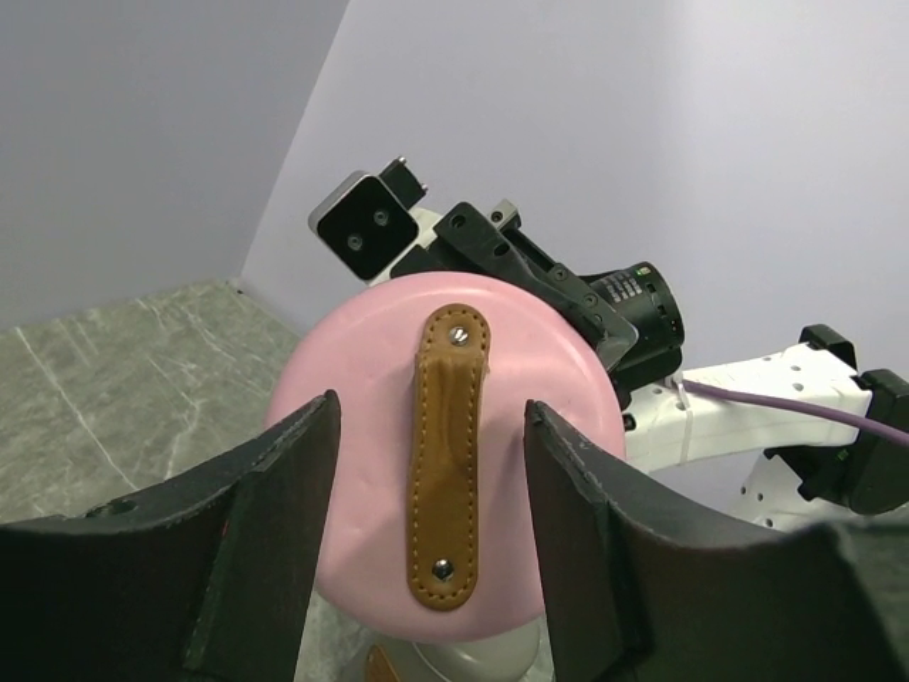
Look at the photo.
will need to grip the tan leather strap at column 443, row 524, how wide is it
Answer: 16mm
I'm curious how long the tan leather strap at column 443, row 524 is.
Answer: 80mm
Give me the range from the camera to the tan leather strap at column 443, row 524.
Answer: 142mm
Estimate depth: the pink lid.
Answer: 154mm
